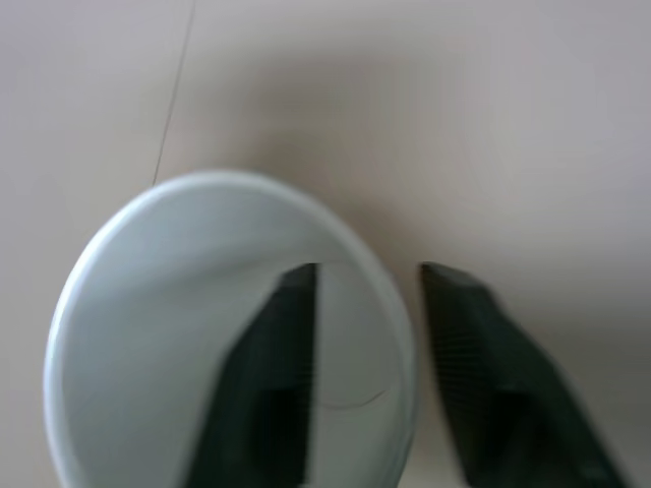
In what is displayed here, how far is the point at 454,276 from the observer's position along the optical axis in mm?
88

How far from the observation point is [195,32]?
0.193 meters

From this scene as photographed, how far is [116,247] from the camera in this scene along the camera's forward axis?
10.3 cm

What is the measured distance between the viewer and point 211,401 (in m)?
0.066

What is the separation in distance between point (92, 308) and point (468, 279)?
93 millimetres

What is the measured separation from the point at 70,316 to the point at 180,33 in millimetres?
156

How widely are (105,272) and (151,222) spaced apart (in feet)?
0.059

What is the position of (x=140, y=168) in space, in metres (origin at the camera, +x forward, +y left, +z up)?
(0.199, 0.092, 0.039)

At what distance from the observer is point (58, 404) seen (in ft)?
0.319

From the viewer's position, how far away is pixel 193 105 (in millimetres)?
191

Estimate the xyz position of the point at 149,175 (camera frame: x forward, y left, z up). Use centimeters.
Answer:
(19.7, 8.7, 3.5)

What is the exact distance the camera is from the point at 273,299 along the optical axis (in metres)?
0.078

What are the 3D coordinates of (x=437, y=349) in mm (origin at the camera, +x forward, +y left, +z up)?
(90, -25, -23)

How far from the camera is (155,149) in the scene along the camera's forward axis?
197mm

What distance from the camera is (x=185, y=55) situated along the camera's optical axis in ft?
0.637
